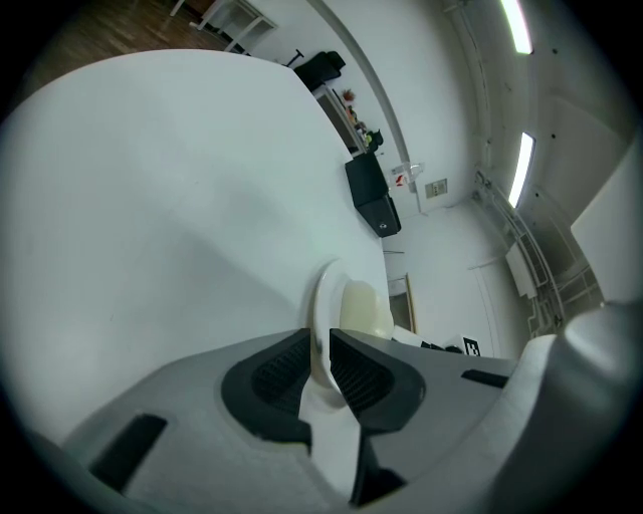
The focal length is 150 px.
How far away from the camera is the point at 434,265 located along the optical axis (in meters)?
2.708

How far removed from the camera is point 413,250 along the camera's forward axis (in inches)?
122.88

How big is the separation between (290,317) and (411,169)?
526 mm

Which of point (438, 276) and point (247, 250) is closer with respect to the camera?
point (247, 250)

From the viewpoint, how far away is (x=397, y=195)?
3.147 meters

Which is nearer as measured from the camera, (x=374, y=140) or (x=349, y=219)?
(x=349, y=219)

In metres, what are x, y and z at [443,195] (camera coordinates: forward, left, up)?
(2.816, -2.825, 1.386)

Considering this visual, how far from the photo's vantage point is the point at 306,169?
176 mm

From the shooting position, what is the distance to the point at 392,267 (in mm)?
3246

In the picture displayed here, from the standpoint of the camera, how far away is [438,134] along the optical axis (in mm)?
1804

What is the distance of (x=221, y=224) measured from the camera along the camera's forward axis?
70mm

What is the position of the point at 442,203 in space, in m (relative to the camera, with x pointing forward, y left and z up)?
(2.998, -2.936, 1.257)

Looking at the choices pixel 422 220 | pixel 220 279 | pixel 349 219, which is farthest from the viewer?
pixel 422 220

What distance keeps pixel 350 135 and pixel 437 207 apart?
270.6 centimetres

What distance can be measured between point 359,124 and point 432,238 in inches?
108.51

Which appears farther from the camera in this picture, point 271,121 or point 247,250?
point 271,121

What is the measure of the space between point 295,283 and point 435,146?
11.343 ft

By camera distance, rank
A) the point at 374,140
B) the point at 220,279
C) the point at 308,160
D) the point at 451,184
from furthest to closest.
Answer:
the point at 451,184 → the point at 374,140 → the point at 308,160 → the point at 220,279

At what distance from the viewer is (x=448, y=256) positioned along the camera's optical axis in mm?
2598

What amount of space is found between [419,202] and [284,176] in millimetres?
3980

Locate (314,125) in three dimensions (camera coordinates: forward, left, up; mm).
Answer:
(257, 14, 267)

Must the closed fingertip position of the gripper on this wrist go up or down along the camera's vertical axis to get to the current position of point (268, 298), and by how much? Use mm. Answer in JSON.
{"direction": "up", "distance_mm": 27}

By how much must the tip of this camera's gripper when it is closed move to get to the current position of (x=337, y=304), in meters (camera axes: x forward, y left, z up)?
(0.038, -0.008, 0.003)

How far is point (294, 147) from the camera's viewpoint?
6.47 inches

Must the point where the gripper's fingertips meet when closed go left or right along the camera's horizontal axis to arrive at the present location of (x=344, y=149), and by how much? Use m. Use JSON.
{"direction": "right", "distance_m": 0.064}

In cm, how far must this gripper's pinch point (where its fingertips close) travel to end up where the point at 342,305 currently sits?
4.7

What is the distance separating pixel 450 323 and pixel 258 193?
10.865 feet
